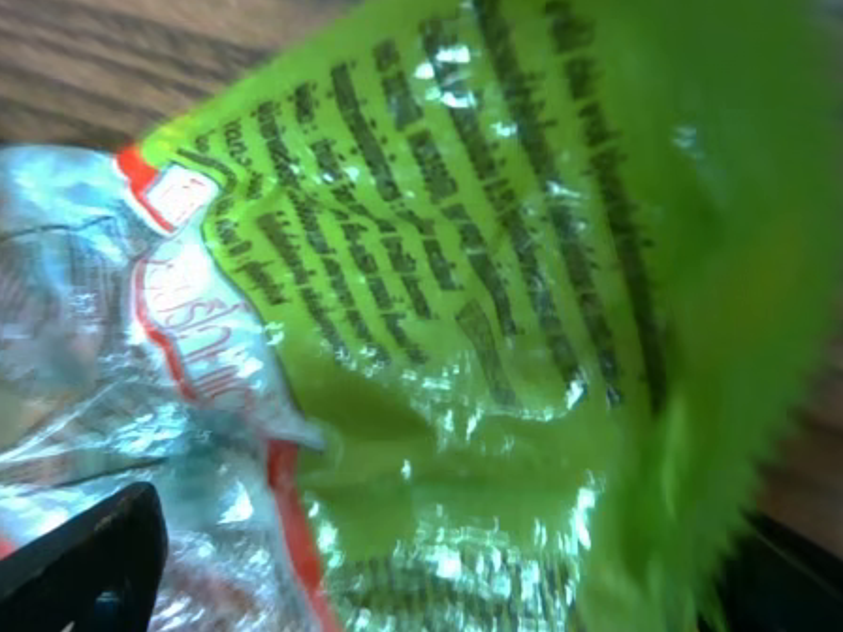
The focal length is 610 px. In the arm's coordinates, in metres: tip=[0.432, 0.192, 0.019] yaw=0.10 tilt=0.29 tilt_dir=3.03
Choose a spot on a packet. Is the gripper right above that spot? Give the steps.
Packet: at (418, 309)
Going straight down, the gripper lands at: (432, 485)
Error right in the image ≈ -0.003 m
Error up in the image ≈ 0.030 m
Image right, in the arm's axes = (cos(yaw), sin(yaw)) = (cos(0.10), sin(0.10)) = (0.995, 0.100)
Image up, in the arm's axes = (-sin(yaw), cos(yaw)) = (-0.100, 0.995)
Move = error right · image right + error up · image up = -0.003 · (0.995, 0.100) + 0.030 · (-0.100, 0.995) = (-0.006, 0.030) m
New position = tip + move = (0.432, 0.192) + (-0.006, 0.030) = (0.426, 0.222) m
Length of the move = √((-0.006)² + 0.030²) = 0.031 m
Lined up (within 0.02 m)? 0.031 ≥ 0.02, so no
